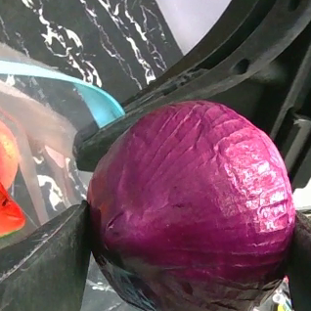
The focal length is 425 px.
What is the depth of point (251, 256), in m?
0.117
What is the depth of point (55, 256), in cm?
10.5
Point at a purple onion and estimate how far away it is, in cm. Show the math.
Pixel: (191, 206)
Edges: (93, 233), (291, 195)
Size in pixels = sqrt((291 - 93)^2 + (233 - 195)^2) = 202 px
Actual size: about 6.0 cm
Distance = focal length * actual size / size in pixels = 425 * 6.0 / 202 = 12.6 cm
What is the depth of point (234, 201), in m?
0.116
